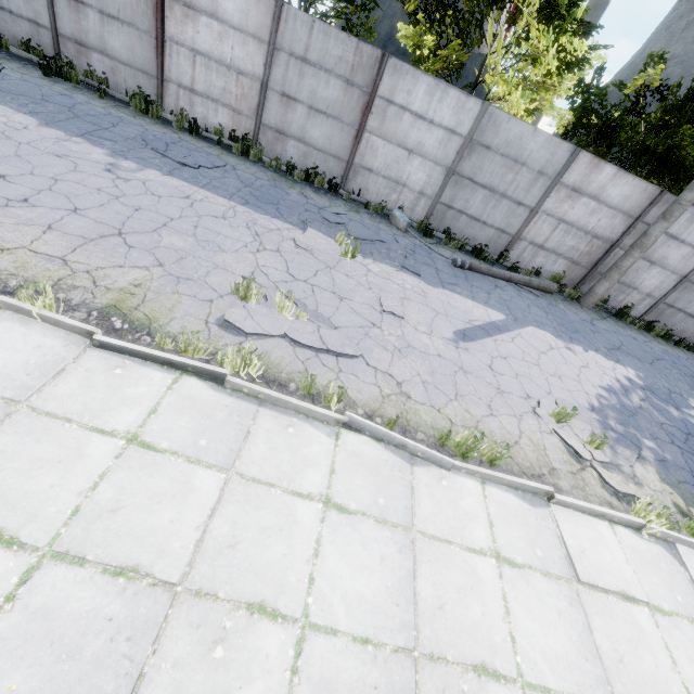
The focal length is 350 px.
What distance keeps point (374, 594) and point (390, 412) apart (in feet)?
7.23

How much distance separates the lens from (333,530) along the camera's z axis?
338 centimetres

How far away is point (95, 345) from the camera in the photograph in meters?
3.91

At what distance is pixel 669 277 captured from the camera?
11867mm

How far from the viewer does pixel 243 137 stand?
10883 millimetres

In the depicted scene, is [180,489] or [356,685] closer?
[356,685]

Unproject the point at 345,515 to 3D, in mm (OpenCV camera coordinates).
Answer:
(-17, 1719, 3537)

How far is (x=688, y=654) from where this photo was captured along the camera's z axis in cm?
377

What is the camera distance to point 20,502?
2.69 metres

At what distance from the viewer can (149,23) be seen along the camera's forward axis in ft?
31.2

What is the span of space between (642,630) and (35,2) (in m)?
18.2

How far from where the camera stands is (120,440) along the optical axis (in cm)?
329

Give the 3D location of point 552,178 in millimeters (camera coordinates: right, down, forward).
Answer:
(6260, -5137, 10570)

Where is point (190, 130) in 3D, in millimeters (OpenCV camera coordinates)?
(-4664, -6439, 10328)

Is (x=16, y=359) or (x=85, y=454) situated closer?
(x=85, y=454)

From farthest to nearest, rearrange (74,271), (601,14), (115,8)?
(601,14) > (115,8) > (74,271)

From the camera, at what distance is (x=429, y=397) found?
539 centimetres

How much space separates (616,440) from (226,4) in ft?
45.0

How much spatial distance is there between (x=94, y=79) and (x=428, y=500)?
14.5 meters

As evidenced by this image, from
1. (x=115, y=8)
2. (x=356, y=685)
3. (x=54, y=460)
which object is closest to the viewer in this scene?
(x=356, y=685)

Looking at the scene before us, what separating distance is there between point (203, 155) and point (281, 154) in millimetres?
2638

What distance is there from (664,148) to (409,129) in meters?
8.72

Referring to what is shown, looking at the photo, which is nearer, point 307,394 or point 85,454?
point 85,454
